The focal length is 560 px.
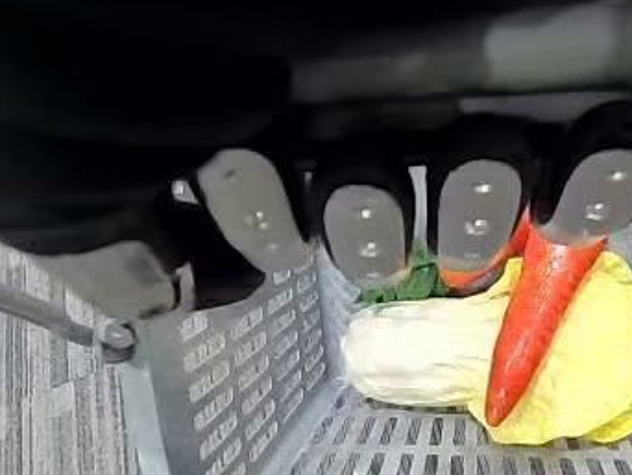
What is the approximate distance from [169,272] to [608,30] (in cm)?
6.9

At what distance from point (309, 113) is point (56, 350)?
0.854m

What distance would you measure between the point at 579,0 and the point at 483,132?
0.018 meters

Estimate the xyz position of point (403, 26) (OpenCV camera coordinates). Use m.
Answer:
(0.011, -0.025, 0.070)

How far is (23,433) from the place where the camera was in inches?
30.63

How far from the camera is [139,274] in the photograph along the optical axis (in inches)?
3.50

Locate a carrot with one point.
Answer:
[527,335]

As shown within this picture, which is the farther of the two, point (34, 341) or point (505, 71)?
point (34, 341)

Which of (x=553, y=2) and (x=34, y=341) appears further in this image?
(x=34, y=341)

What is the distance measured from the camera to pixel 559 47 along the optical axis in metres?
0.068

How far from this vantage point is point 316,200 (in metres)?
0.081

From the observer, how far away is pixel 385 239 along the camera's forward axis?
83 millimetres

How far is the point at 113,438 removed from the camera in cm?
72.8

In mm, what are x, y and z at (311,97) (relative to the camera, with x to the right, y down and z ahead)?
(0, -18, 78)

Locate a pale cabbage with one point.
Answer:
(409, 359)

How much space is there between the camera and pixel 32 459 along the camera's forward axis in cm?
75.2

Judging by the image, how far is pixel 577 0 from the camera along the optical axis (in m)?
0.066

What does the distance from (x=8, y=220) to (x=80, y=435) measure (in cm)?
77.8

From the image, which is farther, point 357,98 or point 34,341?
point 34,341
